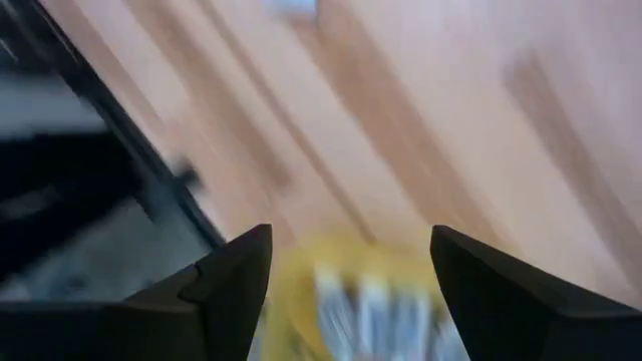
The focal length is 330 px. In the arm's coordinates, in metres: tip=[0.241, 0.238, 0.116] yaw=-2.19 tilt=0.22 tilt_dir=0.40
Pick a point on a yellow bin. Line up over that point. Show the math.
Yellow bin: pixel (346, 253)
Going straight down, the gripper lands at: (369, 164)
Error right in the picture ≈ -0.014 m
Error up in the picture ≈ -0.068 m
Picture right, in the arm's axes = (cos(yaw), sin(yaw)) = (cos(-2.19), sin(-2.19)) = (-0.580, -0.814)
Picture up, in the arm's axes = (-sin(yaw), cos(yaw)) = (0.814, -0.580)
Move = error right × picture right + error up × picture up = -0.014 × (-0.580, -0.814) + (-0.068) × (0.814, -0.580) = (-0.047, 0.051) m
Target = tip + move = (0.241, 0.238) + (-0.047, 0.051) = (0.194, 0.289) m
Distance to move = √((-0.047)² + 0.051²) = 0.069 m
Lined up before the move (within 0.02 m)? 0.069 ≥ 0.02, so no
